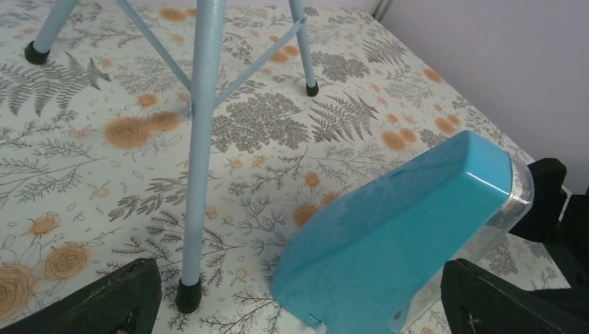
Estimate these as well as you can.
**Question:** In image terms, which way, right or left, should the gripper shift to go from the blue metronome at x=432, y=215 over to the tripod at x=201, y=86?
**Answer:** Left.

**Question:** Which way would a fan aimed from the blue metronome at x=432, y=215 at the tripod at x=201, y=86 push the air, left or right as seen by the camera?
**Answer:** Left.

